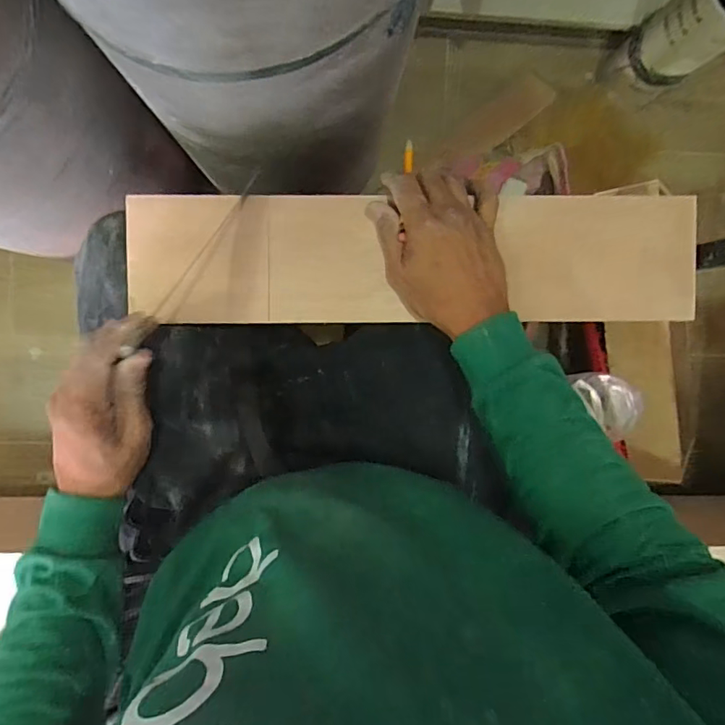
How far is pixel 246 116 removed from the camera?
0.45 m

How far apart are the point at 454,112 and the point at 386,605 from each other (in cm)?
98.5

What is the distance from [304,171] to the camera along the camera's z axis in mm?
790

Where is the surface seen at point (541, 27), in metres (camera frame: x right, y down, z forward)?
(0.337, -0.632, 0.979)

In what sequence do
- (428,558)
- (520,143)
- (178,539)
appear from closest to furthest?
(428,558) < (178,539) < (520,143)

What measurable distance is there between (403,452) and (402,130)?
29.71 inches

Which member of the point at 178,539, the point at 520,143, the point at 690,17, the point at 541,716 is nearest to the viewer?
the point at 541,716

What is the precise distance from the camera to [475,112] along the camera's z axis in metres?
1.02

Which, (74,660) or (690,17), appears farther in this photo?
(690,17)

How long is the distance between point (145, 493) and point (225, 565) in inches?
5.14

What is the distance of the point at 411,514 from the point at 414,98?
0.91m

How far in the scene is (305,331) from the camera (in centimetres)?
54.1

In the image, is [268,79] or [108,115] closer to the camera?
[268,79]

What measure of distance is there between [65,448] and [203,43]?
307 mm

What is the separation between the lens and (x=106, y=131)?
583 millimetres

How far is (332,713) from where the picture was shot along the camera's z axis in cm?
23.2

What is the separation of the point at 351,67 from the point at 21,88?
0.28 metres

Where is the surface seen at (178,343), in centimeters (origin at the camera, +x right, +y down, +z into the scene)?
(-18.0, -1.9, 50.8)

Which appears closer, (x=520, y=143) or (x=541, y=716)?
(x=541, y=716)

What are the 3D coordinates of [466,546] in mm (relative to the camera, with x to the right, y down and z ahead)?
(72, 127, 359)

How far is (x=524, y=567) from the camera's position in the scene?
0.34m

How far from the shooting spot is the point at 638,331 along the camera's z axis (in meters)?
0.84

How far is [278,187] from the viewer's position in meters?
0.79
